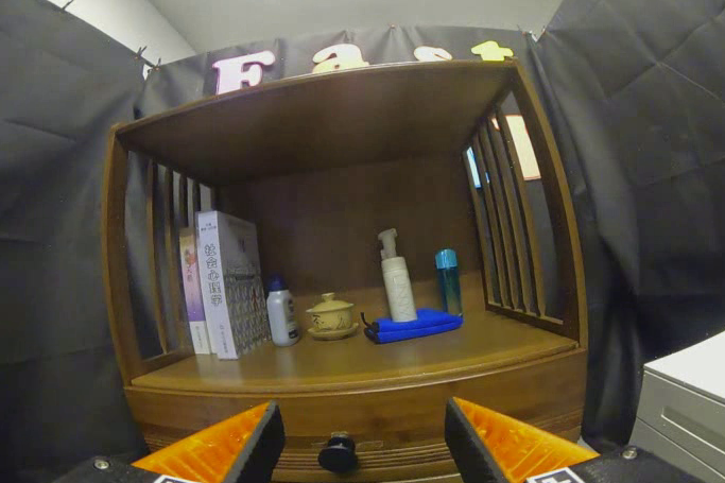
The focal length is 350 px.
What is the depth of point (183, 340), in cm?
49.3
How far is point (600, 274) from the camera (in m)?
1.021
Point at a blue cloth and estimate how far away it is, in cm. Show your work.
Pixel: (412, 326)
Endpoints: (366, 333), (459, 315)
Size in pixels = √((459 − 366)² + (333 − 315)²) = 95 px
Real size ≈ 14.4 cm
Distance = focal length × real size ÷ size in pixels = 350 × 14.4 ÷ 95 = 53.1 cm
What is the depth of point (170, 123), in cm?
38.6
